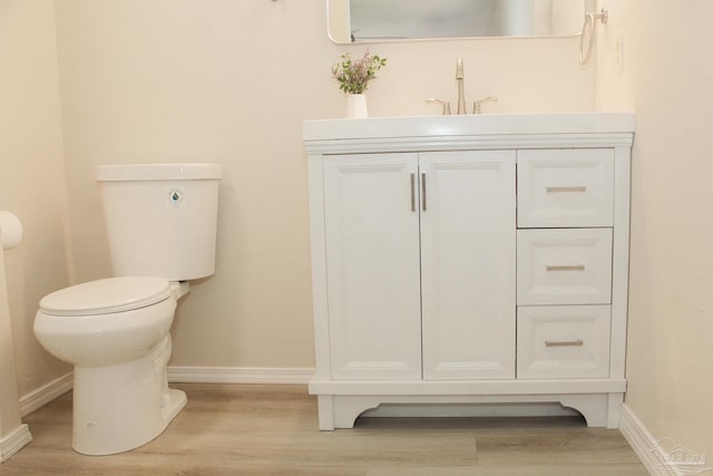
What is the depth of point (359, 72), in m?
1.932
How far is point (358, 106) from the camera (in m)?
1.919
